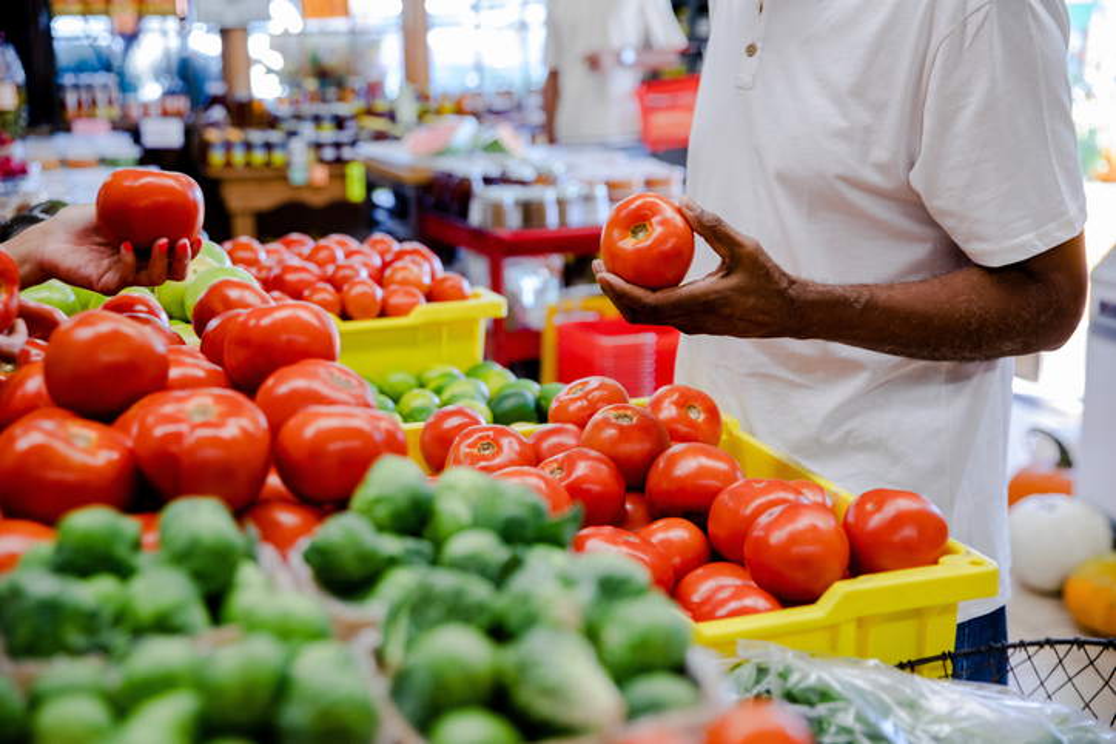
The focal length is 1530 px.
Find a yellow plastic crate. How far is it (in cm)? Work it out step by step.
Location: (857, 599)
Edge pixels: (409, 424), (954, 632)
Span in pixels = √((954 − 409)² + (632 − 424)²) = 583 px
True span ≈ 42.7 cm
Distance = focal length × true span / span in pixels = 1530 × 42.7 / 583 = 112.1 cm
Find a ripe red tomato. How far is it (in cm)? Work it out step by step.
Location: (201, 444)
Edge pixels: (117, 421), (267, 464)
Span in pixels = √((267 − 117)² + (464 − 421)²) = 156 px
True span ≈ 9.5 cm
Distance = focal length × true span / span in pixels = 1530 × 9.5 / 156 = 93.2 cm
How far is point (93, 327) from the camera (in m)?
0.982
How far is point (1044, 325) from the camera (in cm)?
130.1
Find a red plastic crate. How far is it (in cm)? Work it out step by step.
Location: (618, 353)
Edge pixels: (558, 347), (674, 359)
Span in pixels = √((674 − 558)² + (359 − 347)²) = 117 px
True span ≈ 19.8 cm
Distance = focal length × true span / span in pixels = 1530 × 19.8 / 117 = 258.9 cm
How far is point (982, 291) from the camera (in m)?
1.289
